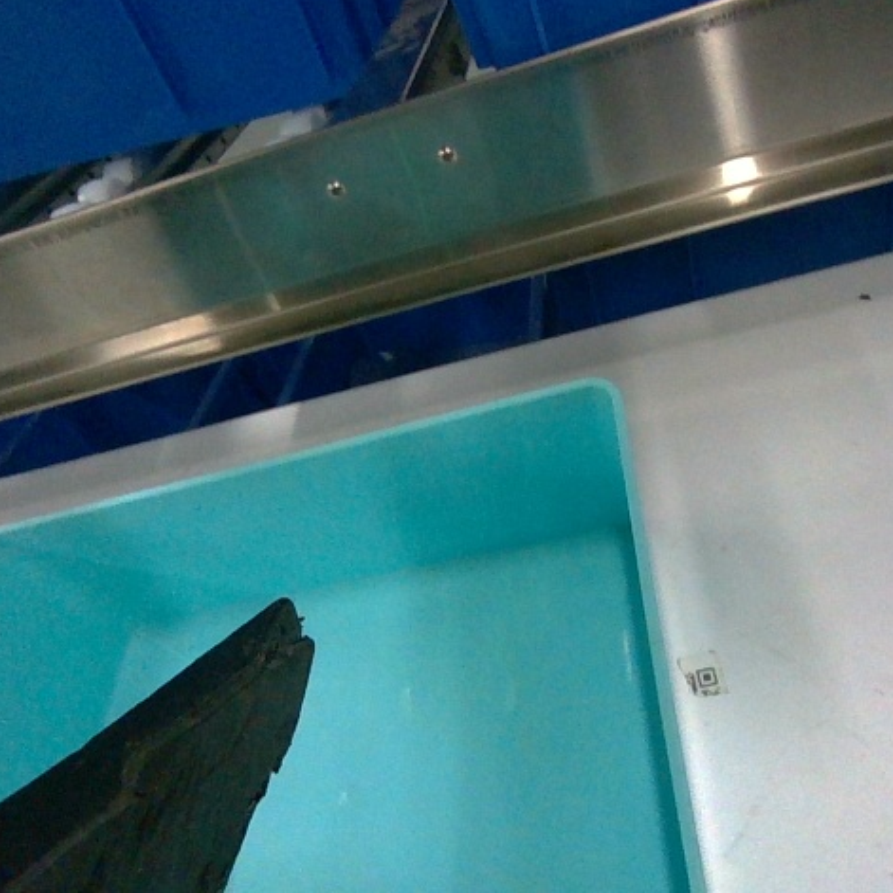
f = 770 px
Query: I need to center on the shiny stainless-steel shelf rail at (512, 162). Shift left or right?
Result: Left.
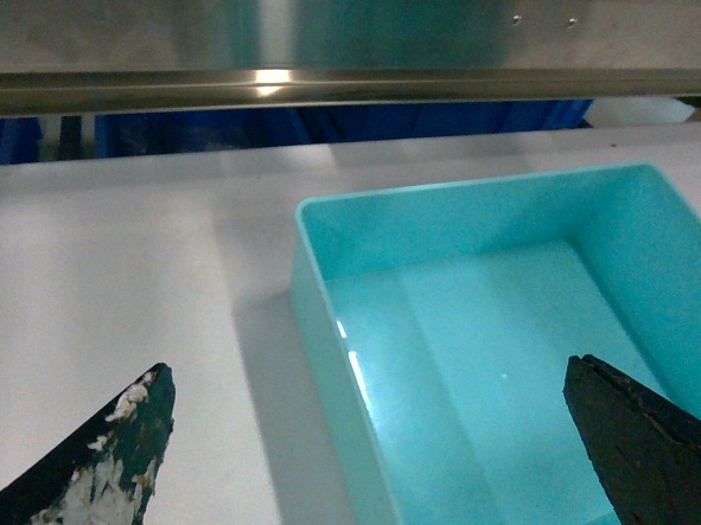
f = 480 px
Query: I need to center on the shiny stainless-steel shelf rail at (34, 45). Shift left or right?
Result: Left.
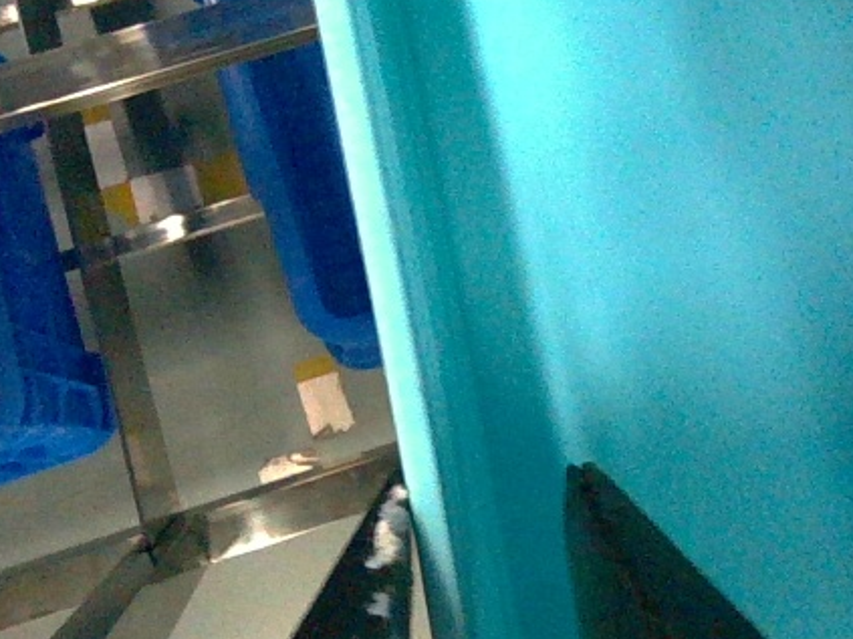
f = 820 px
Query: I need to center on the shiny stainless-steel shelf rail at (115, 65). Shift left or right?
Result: Left.
